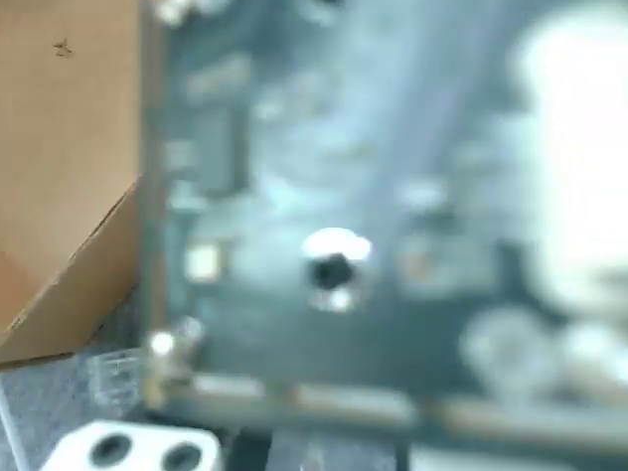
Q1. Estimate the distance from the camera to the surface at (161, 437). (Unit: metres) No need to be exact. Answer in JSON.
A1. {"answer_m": 0.07}

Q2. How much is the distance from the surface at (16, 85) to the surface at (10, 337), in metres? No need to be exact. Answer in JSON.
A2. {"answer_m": 0.11}

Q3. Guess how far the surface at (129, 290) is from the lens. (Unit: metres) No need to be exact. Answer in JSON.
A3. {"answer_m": 0.17}

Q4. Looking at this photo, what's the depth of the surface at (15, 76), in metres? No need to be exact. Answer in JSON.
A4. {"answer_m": 0.19}

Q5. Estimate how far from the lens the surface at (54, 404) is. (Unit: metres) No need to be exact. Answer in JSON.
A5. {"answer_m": 0.17}

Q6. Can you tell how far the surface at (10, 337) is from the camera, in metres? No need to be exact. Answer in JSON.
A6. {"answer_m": 0.13}

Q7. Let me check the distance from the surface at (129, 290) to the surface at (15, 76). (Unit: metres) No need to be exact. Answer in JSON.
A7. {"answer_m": 0.11}

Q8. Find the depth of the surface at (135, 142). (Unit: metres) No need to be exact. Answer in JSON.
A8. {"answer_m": 0.17}

